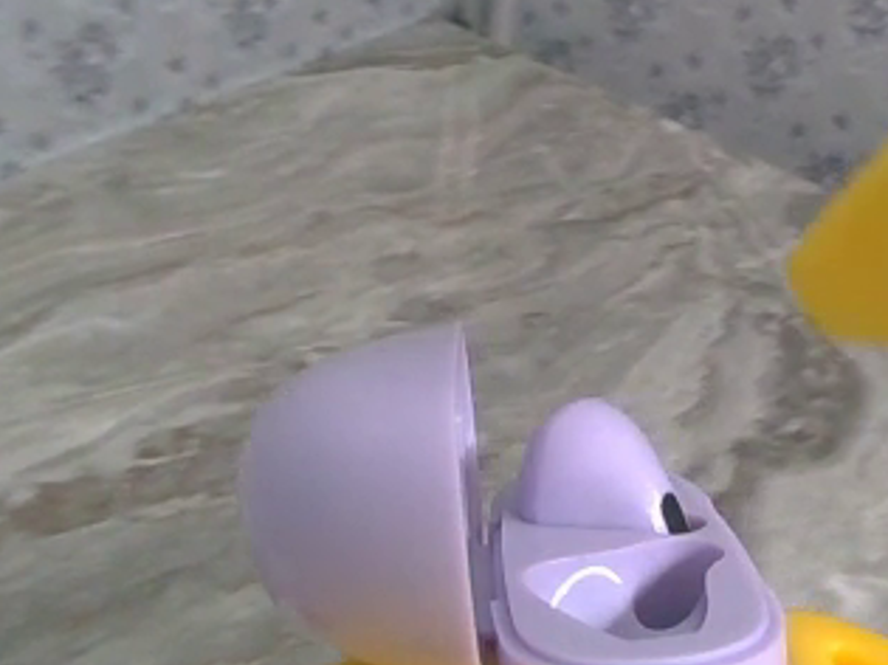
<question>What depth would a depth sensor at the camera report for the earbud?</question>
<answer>3.4 inches</answer>
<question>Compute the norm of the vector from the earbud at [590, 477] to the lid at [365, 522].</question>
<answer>0.8 inches</answer>
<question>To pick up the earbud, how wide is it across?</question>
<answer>0.4 inches</answer>
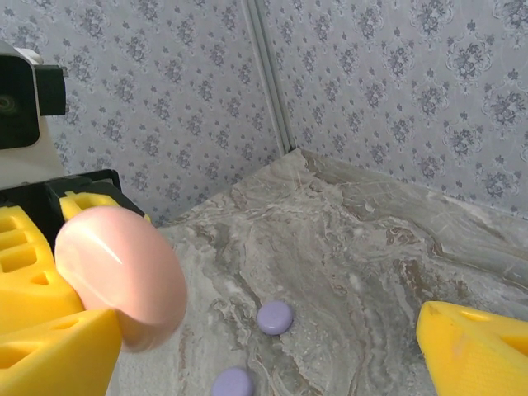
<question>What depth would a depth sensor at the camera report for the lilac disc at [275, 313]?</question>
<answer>17.4 inches</answer>
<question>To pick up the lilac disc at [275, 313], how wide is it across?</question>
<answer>1.9 inches</answer>
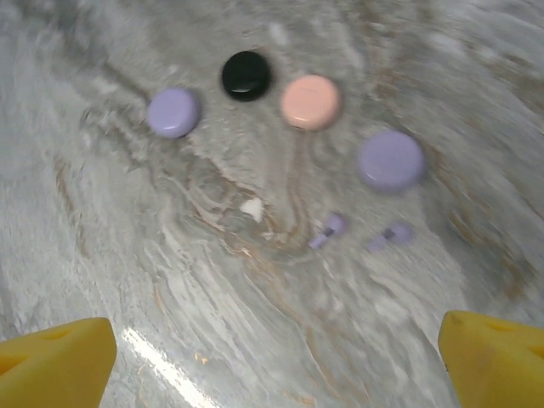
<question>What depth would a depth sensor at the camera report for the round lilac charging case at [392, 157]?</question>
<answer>9.8 inches</answer>
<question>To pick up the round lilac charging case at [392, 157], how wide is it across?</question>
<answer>1.9 inches</answer>
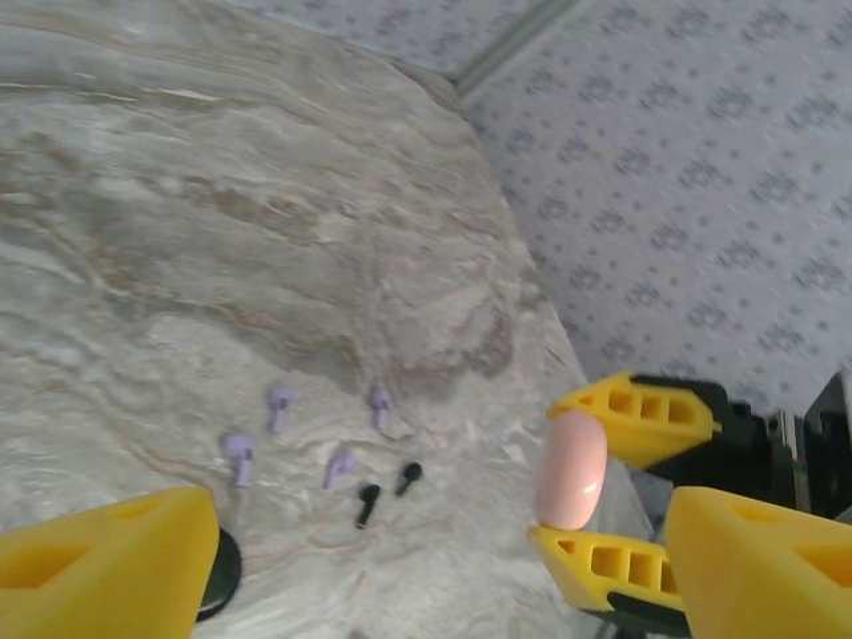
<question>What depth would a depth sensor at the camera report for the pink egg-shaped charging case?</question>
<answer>7.1 inches</answer>
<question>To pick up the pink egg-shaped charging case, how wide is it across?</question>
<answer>0.8 inches</answer>
